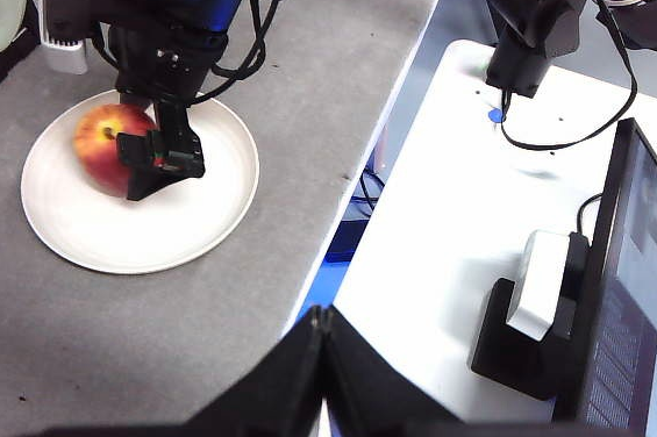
In the eye-in-hand camera, how far vertically is the monitor from the gripper's approach line?
(A) up by 13.9 centimeters
(B) down by 13.9 centimeters
B

How close are the fingertips to the plate at (106,233), distance-wise?
(A) 9.7 centimeters
(B) 4.9 centimeters
(C) 19.1 centimeters
(D) 37.4 centimeters
D

Distance from the jaw tips to the apple along the approach axis?
(A) 18.4 centimeters
(B) 32.0 centimeters
B

fingertips to the monitor, forward component along the gripper's axis only?
(A) 30.4 centimeters
(B) 56.9 centimeters
(C) 16.2 centimeters
C

